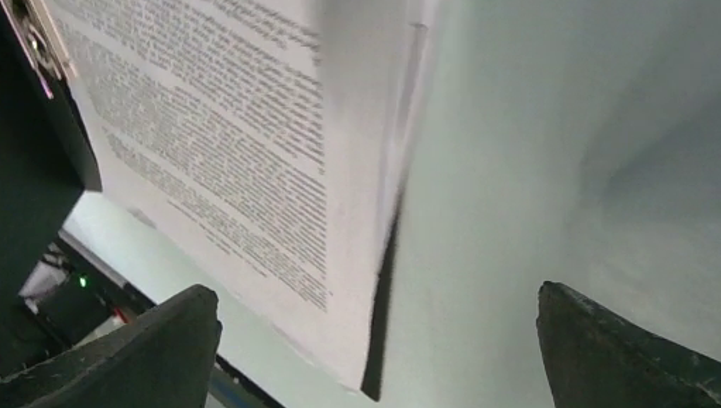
less depth (the spot at 344,346 vs the spot at 442,383)	the spot at 442,383
the spot at 694,51 depth (from camera)	10.6 cm
depth reading for the spot at 675,113	11.6 cm
direct distance the spot at 344,346–the spot at 694,51	22.9 cm
